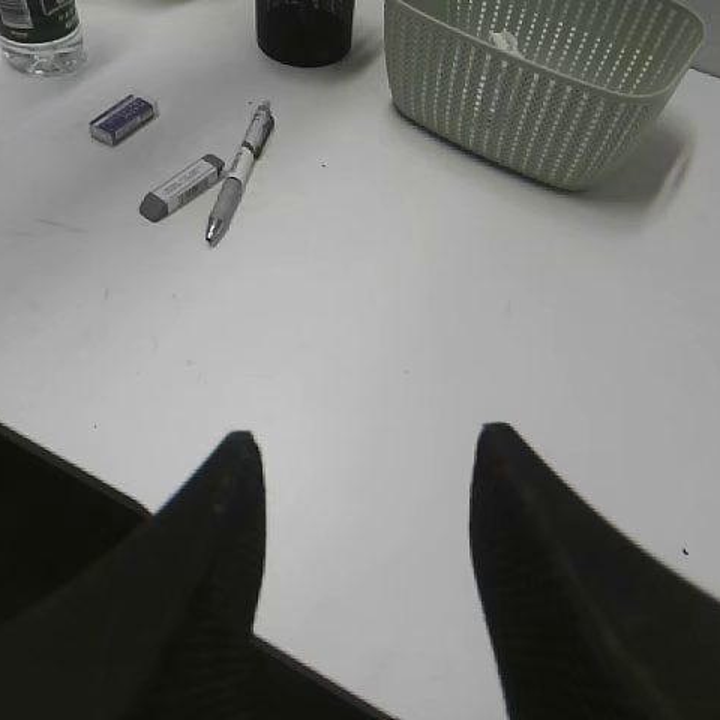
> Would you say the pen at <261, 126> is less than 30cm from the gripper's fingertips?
no
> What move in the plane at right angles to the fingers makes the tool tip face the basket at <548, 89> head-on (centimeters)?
11.6 to the right and 2.1 up
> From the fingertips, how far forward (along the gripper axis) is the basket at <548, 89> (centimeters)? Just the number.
37.6
